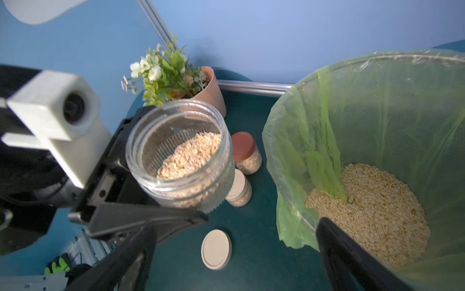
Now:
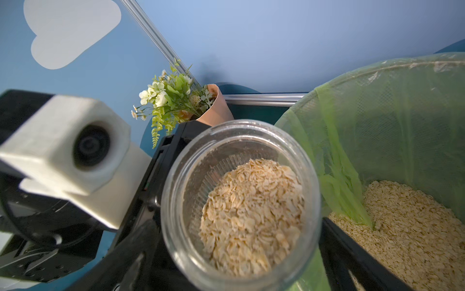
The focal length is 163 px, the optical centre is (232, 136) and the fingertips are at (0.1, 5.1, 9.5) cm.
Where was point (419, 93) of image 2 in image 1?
[397, 82]
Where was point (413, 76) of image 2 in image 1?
[396, 67]
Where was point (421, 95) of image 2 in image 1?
[399, 84]
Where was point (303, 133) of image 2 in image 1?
[302, 109]
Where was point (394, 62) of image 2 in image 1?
[382, 53]
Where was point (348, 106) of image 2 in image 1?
[341, 90]
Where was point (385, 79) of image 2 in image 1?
[374, 67]
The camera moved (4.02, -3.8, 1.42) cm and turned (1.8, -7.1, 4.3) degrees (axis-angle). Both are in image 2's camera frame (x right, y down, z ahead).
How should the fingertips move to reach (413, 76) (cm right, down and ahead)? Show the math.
Match in image 1: (396, 67)
Lens distortion: small
Without the rotation = (396, 67) rotated by (-1.8, 7.1, -4.3) degrees = (433, 49)
Disparity in y = 49 − 76 = -27 px
Pixels from centre = 49 − 136 = -87 px
Depth = (focal length × move down − pixels from centre × move ahead) / disparity = (163 × (-3.8) − (-87) × 1.42) / (-27) = (-619.4 − (-123.54)) / (-27) = -495.86 / (-27) = 18.4 cm
Right of the camera ≈ 20.5 cm
Down from the camera ≈ -6.2 cm
Offset = (right, down, depth) − fingertips = (20.5, -6.2, 18.4) − (0.1, 5.1, 9.5) = (20.4, -11.3, 8.9) cm
Between the fingers? no
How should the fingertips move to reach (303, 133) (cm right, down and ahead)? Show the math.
Match in image 1: (302, 109)
Lens distortion: small, but non-square pixels can throw off triangulation
Estimated depth ≈ 23.6 cm
Right of the camera = (x − centre x) × depth / focal length = (303 − 232) × 23.6 / 163 = 10.3 cm
Down from the camera = (y − centre y) × depth / focal length = (133 − 136) × 23.6 / 163 = -0.4 cm
Offset = (right, down, depth) − fingertips = (10.3, -0.4, 23.6) − (0.1, 5.1, 9.5) = (10.2, -5.5, 14.1) cm
Between the fingers? no
